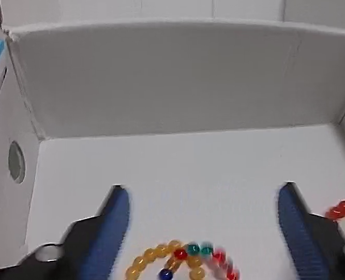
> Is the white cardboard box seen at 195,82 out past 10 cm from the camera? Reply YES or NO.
YES
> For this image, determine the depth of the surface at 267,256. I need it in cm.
23.4 cm
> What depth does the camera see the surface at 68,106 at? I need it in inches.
10.7 in
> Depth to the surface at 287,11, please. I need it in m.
0.438 m
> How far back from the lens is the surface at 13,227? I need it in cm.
21.2 cm
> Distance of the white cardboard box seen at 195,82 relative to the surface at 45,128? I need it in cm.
14.8 cm
